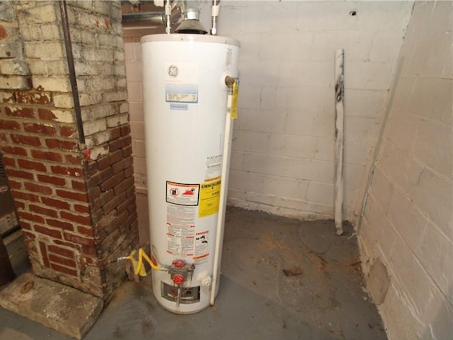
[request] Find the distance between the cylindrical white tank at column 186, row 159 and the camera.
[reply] It's about 145.3 cm away.
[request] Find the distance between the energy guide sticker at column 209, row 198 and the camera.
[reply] It's about 156.2 cm away.
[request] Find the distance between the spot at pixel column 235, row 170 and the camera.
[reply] It's about 281.4 cm away.
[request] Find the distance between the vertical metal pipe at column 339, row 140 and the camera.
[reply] It's about 232.4 cm away.
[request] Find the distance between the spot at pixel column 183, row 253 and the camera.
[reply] It's about 166.8 cm away.
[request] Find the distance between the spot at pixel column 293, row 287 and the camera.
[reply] It's about 204.5 cm away.
